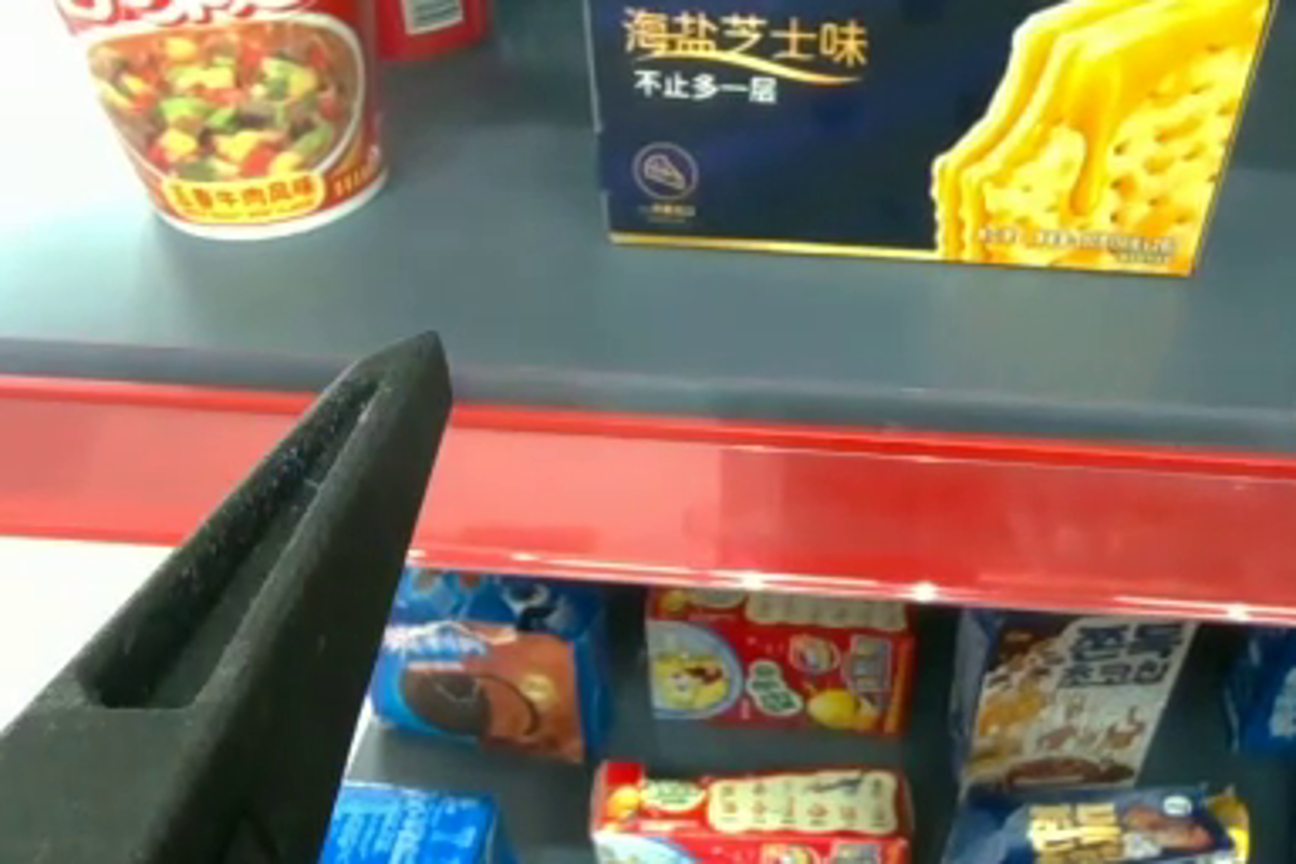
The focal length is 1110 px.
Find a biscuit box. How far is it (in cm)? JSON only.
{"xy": [929, 8], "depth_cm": 24.3}
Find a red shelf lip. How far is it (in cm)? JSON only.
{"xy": [987, 521], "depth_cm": 23.9}
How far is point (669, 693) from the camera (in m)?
0.61
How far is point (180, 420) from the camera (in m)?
0.25
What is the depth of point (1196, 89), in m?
0.25
